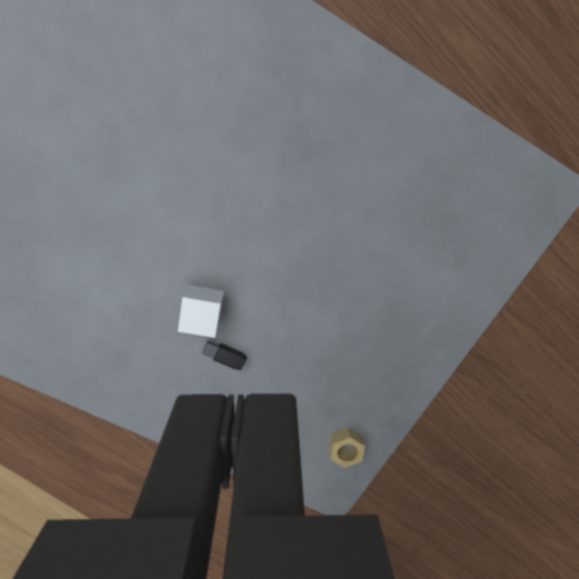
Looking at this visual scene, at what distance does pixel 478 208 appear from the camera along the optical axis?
42.4 cm

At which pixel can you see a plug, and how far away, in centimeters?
(224,355), 45.3 centimeters

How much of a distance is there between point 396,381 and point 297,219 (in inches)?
7.42

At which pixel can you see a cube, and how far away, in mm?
[201, 311], 414 mm

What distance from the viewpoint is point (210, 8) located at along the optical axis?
0.37 metres

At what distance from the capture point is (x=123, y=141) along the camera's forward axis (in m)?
0.40

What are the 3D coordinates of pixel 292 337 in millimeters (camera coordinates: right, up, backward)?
(2, -45, -460)

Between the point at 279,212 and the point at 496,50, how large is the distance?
0.21 m

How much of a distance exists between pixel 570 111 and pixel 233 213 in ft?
0.96

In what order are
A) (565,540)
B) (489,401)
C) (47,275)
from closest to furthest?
(47,275), (489,401), (565,540)

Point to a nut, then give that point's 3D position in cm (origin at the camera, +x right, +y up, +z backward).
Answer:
(347,455), at (6.0, -17.0, -49.8)

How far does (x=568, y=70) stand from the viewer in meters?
0.39

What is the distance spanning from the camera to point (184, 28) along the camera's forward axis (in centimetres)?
37.1

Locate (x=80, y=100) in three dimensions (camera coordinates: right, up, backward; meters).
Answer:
(-0.166, 0.150, -0.386)

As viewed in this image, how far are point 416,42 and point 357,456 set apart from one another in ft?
1.24

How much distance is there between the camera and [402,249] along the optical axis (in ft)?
1.43

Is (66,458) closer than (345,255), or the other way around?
(345,255)

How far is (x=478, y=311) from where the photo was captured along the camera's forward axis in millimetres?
457

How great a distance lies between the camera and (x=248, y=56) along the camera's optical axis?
37.9cm

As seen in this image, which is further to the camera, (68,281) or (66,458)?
(66,458)
